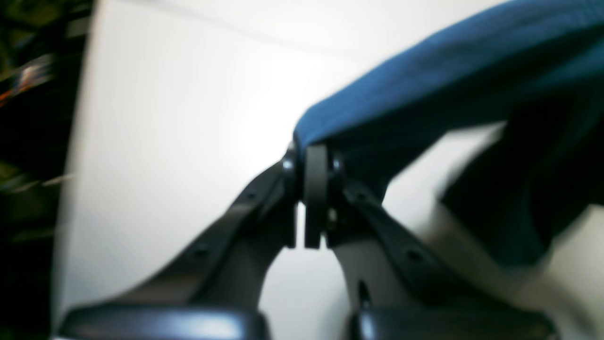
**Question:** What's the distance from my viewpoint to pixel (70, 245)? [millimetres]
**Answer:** 326 mm.

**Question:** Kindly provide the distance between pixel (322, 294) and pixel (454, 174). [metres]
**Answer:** 0.202 m.

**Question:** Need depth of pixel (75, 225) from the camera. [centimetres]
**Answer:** 33.6 cm.

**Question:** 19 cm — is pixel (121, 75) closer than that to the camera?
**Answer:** No.

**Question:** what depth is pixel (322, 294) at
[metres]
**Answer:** 0.279 m.

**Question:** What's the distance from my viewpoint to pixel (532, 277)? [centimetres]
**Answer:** 25.0 cm.

